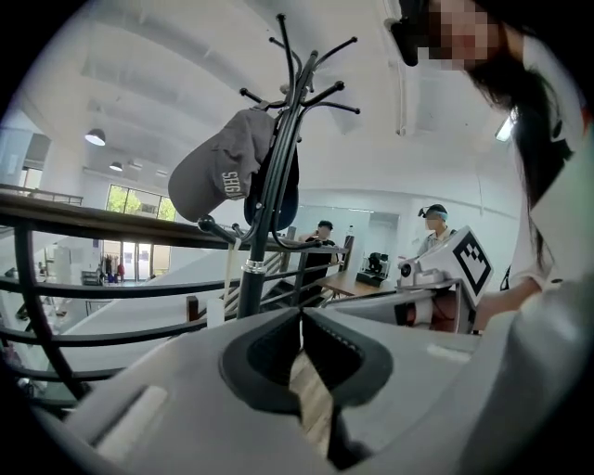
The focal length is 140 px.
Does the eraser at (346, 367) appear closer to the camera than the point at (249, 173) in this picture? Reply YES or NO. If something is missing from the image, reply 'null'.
null

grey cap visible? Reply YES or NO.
YES.

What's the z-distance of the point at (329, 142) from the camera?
Roughly 274.3 centimeters.

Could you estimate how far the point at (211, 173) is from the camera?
Roughly 19.1 centimeters.

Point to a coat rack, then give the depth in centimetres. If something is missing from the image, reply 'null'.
(268, 199), 26.9 centimeters

